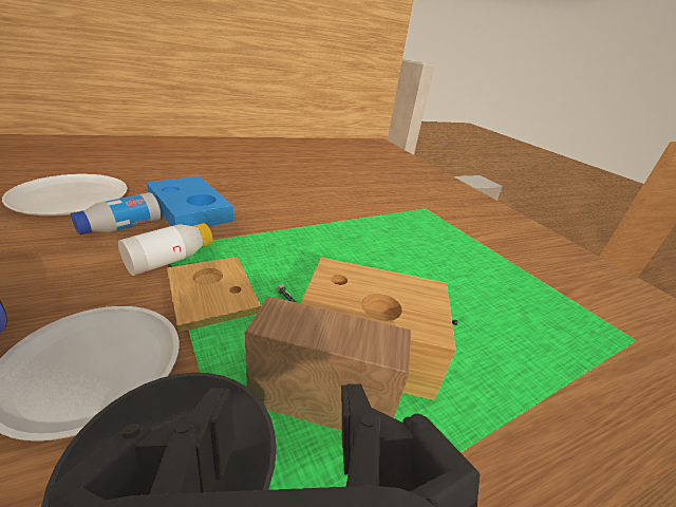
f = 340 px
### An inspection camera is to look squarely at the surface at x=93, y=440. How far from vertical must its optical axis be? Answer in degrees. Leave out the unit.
77

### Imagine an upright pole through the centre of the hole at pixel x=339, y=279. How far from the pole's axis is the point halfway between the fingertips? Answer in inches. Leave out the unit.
8

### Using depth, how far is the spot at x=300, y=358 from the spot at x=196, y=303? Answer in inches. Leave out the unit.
7

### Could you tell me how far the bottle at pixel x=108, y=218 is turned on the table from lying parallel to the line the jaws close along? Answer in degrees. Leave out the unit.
45

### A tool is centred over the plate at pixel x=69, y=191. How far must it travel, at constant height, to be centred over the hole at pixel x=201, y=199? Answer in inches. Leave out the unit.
8

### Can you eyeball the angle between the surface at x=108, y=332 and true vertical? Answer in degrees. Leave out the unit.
90

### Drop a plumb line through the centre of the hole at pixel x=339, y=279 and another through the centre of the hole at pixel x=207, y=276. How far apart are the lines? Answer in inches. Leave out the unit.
6

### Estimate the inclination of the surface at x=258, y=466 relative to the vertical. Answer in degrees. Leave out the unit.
29

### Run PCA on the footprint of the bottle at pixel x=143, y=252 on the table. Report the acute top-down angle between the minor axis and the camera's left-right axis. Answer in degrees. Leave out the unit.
39

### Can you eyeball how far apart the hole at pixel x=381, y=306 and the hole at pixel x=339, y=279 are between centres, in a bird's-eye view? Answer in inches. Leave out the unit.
2

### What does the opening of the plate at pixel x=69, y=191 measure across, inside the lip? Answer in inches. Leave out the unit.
6

